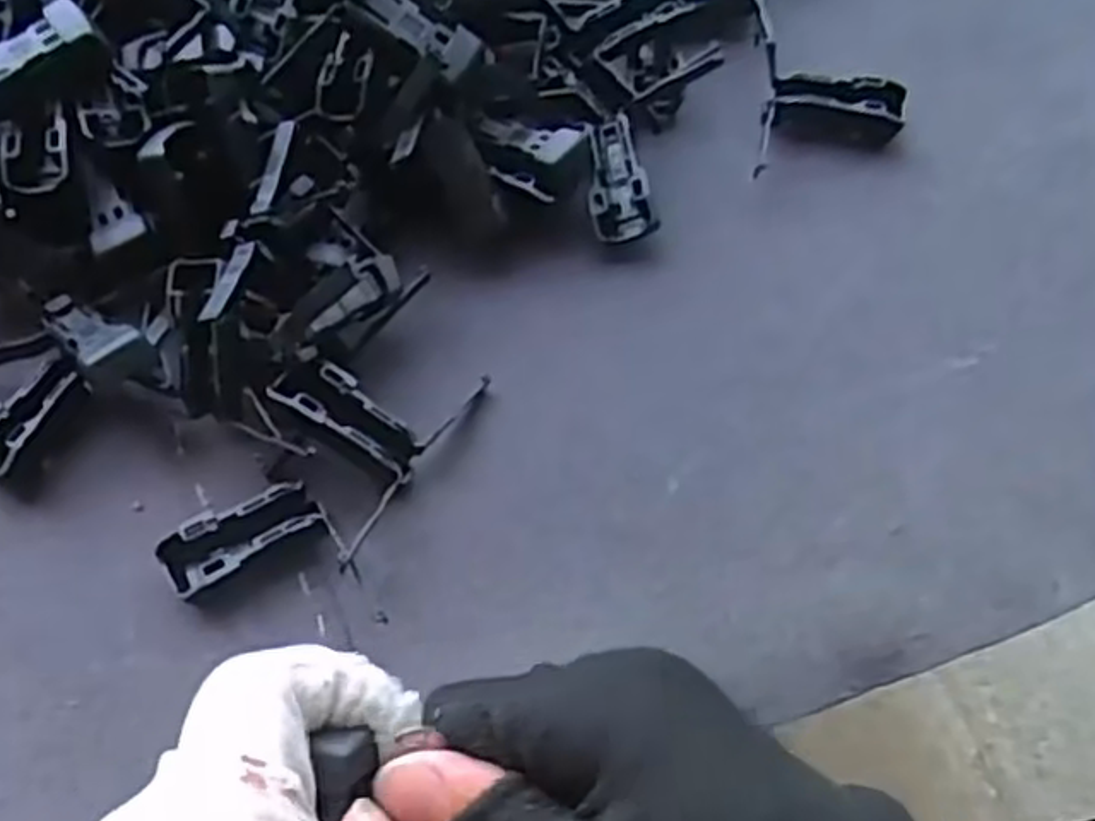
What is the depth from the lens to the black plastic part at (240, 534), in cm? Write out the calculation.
Edges: (165, 572), (308, 494)
Actual span across the line of sight ~ 4.8 cm
Span in the image = sqrt((308 - 165)**2 + (572 - 494)**2) = 163 px
Focal length ~ 1070 px
Depth = focal length * actual span / span in the image = 1070 * 4.8 / 163 = 31.5 cm
